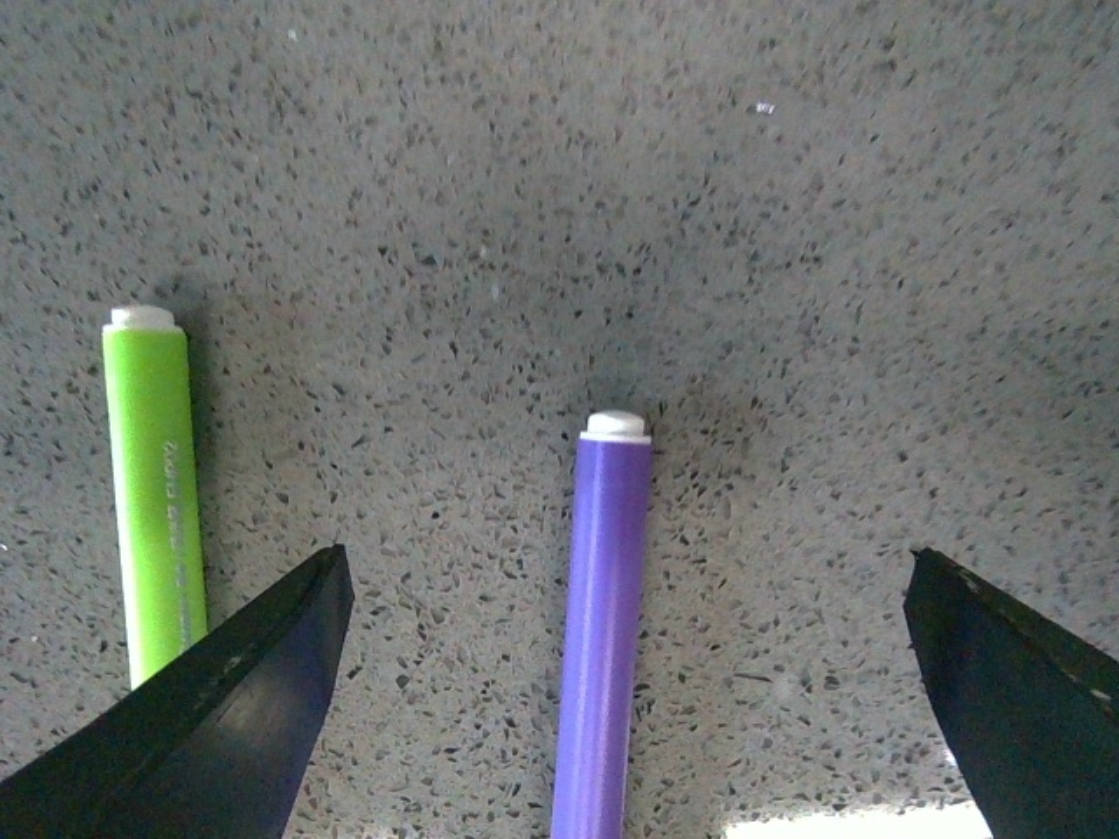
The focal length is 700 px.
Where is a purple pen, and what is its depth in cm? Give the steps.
Position in the image: (616, 450)
Edge pixels: (567, 623), (637, 628)
Size in pixels = sqrt((637 - 567)^2 + (628 - 623)^2) = 70 px
Real size ≈ 1.4 cm
Distance from the camera = focal length * real size / size in pixels = 700 * 1.4 / 70 = 14.0 cm
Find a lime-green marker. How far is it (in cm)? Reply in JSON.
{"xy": [145, 345], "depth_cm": 14.3}
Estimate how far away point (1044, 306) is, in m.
0.147
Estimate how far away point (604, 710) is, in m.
0.141
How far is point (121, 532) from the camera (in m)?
0.144
